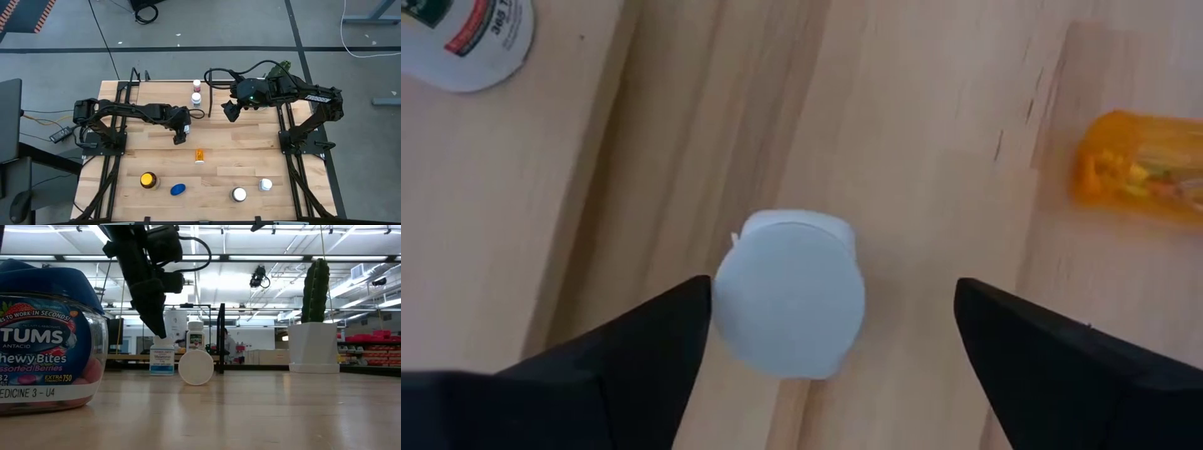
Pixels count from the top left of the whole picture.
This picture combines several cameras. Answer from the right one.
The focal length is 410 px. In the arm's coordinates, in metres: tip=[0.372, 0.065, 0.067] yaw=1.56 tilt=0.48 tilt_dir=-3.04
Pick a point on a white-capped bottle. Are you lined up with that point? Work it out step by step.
White-capped bottle: pixel (790, 310)
Going straight down, the gripper lands at: (842, 299)
Offset right in the picture ≈ -0.013 m
Offset up in the picture ≈ -0.002 m
Picture right, in the arm's axes = (cos(yaw), sin(yaw)) = (cos(1.56), sin(1.56)) = (0.011, 1.000)
Picture up, in the arm's axes = (-sin(yaw), cos(yaw)) = (-1.000, 0.011)
Move = offset right × picture right + offset up × picture up = -0.013 × (0.011, 1.000) + (-0.002) × (-1.000, 0.011) = (0.002, -0.013) m
Goal = tip + move = (0.372, 0.065) + (0.002, -0.013) = (0.374, 0.052) m
Distance to move = √(0.002² + (-0.013)²) = 0.013 m
Lined up (within 0.02 m)? 0.013 < 0.02, so yes
